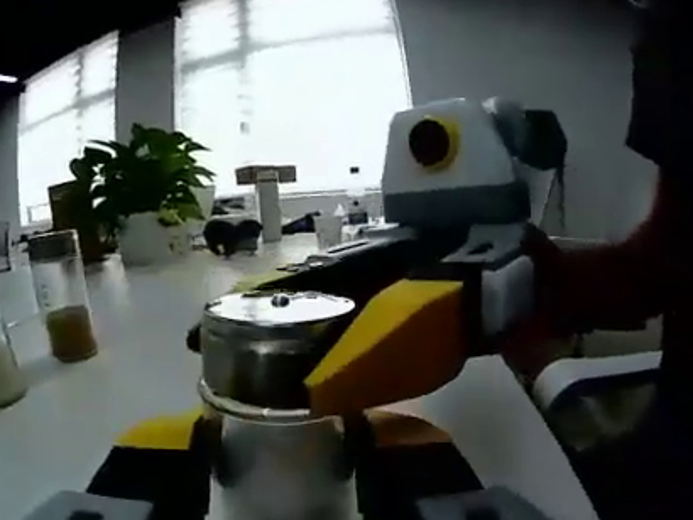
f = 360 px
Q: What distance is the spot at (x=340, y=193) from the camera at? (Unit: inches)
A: Roughly 93.3 in.
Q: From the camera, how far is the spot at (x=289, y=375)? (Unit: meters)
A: Somewhere near 0.080 m.
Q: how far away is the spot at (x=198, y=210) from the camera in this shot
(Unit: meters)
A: Estimated at 0.976 m.
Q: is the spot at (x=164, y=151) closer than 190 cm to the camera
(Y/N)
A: Y
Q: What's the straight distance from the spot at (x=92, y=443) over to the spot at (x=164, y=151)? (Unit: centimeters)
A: approx 81.4 cm
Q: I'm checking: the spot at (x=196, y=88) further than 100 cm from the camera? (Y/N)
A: Y
